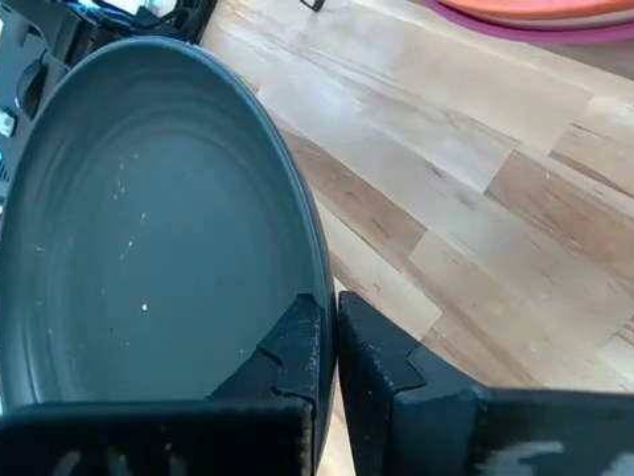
(1) Judge whether the spot at pixel 33,247 lies more than 10 cm away from the camera. (Y/N)
Solution: Y
(2) Hey, which is nearer the camera, the spot at pixel 598,296 or the spot at pixel 5,349? Answer in a sentence.
Solution: Between the spot at pixel 598,296 and the spot at pixel 5,349, the lens is nearest to the spot at pixel 5,349.
(3) Estimate the true distance between the spot at pixel 33,247 and the spot at pixel 458,320. Report lengths in cm. Answer in a sentence.
Solution: distance from the spot at pixel 33,247 to the spot at pixel 458,320 is roughly 28.2 cm
